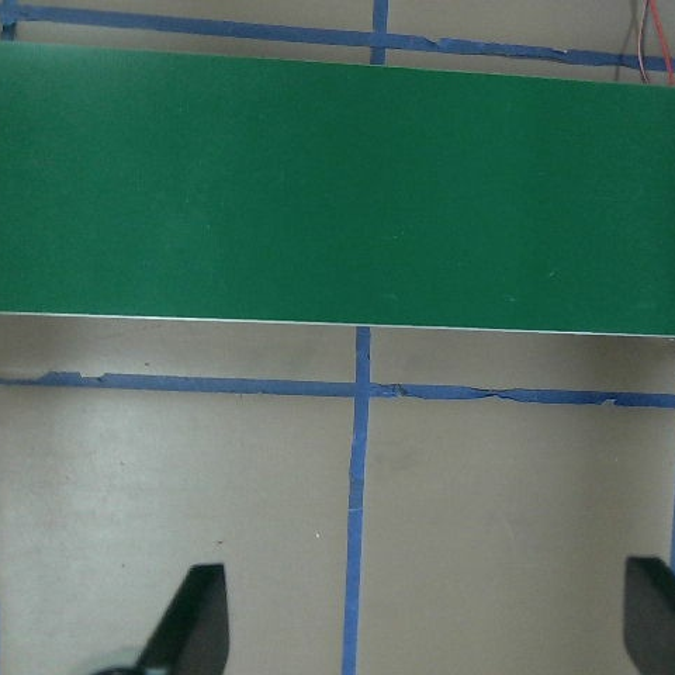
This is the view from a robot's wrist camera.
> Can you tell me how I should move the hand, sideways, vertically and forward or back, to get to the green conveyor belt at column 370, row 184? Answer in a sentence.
Head 1.4 cm left, 12.1 cm up and 23.5 cm forward.
